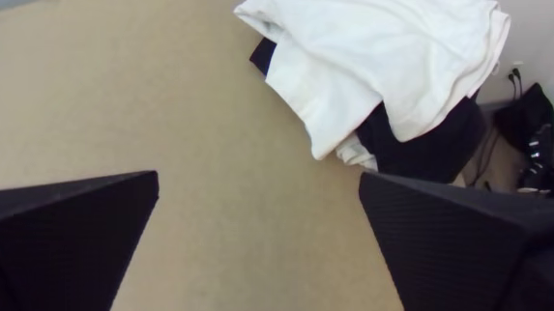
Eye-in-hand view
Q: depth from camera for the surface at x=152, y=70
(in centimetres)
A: 41.2 cm
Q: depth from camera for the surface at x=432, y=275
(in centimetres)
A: 7.2 cm
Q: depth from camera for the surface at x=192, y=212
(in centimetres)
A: 33.8 cm
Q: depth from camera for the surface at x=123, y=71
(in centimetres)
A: 40.9 cm
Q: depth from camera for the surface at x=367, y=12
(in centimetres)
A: 31.2 cm
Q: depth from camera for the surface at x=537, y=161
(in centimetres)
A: 122.8 cm
